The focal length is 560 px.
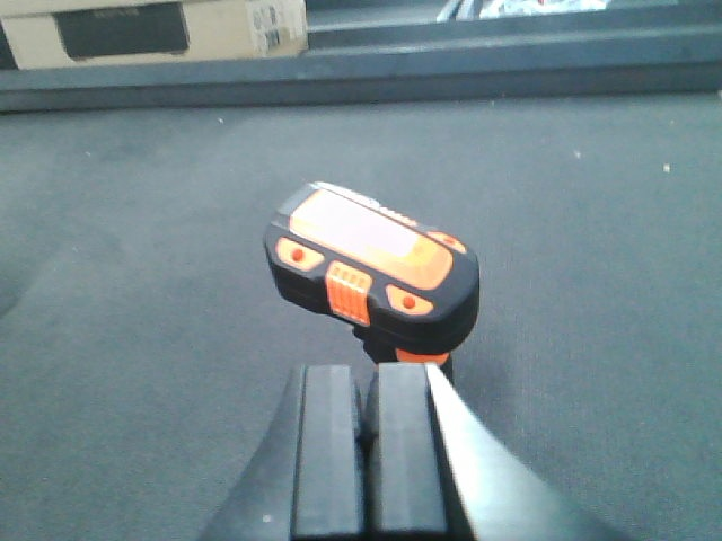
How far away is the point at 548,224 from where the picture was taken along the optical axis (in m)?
0.55

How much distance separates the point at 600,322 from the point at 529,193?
206mm

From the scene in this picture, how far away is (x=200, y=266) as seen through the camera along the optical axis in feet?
1.89

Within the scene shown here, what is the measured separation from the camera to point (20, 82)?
1023 mm

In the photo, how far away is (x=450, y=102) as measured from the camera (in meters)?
0.84

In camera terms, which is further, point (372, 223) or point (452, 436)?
point (372, 223)

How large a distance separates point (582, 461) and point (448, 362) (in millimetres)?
118

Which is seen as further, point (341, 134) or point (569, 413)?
point (341, 134)

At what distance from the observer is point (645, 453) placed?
345mm

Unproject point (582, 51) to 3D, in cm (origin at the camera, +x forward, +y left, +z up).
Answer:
(75.8, -30.0, 27.1)

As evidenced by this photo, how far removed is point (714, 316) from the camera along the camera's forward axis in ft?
1.41

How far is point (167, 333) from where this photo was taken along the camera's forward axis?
1.634 ft

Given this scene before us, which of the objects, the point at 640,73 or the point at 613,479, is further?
the point at 640,73

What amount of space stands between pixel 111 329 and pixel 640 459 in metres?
0.43

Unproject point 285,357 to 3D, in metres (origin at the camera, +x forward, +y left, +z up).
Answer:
(0.452, 0.059, -0.085)

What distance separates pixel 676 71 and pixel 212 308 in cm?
66.4

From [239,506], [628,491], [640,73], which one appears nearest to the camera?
[239,506]

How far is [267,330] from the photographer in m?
0.48

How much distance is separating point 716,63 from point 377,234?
0.68 m

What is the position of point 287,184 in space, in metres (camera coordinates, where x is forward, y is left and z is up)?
(0.701, 0.090, 0.085)

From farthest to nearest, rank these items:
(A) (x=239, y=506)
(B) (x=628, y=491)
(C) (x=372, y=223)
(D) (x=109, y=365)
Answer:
(D) (x=109, y=365) > (B) (x=628, y=491) > (C) (x=372, y=223) > (A) (x=239, y=506)

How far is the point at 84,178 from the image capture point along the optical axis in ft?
2.59

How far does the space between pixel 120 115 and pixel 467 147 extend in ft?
2.05
